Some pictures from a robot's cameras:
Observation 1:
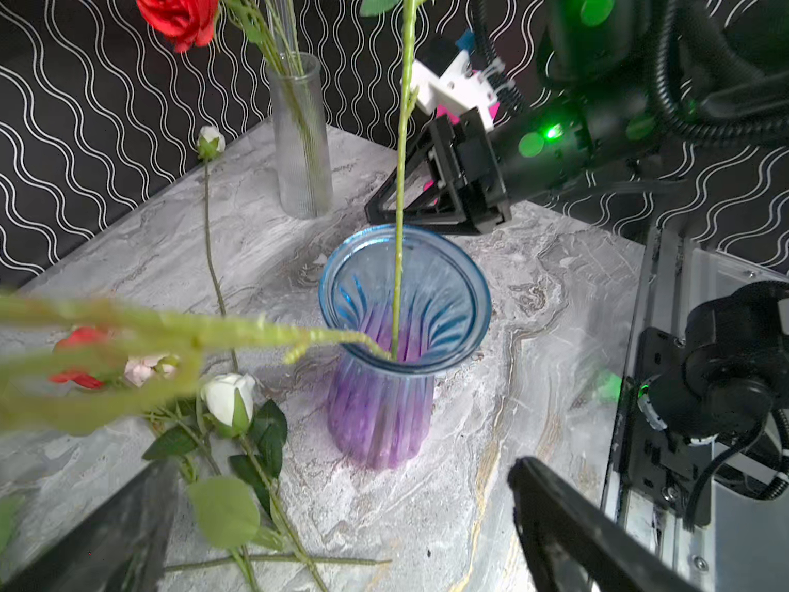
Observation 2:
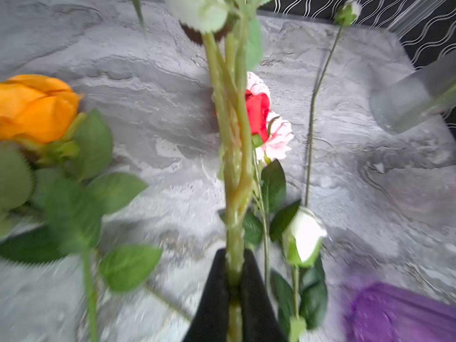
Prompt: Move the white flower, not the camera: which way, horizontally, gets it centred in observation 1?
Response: right

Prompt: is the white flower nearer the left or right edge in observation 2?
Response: right

